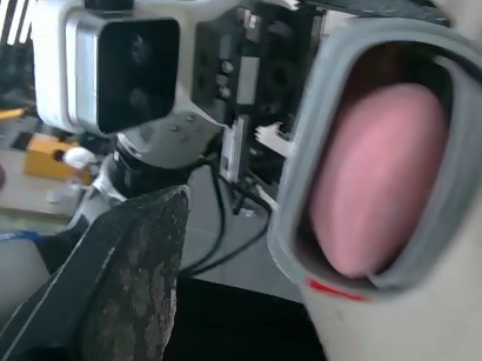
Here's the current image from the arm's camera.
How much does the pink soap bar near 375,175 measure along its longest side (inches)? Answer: 1.7 inches
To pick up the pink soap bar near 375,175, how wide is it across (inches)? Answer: 0.9 inches
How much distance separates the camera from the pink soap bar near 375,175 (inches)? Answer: 3.7 inches
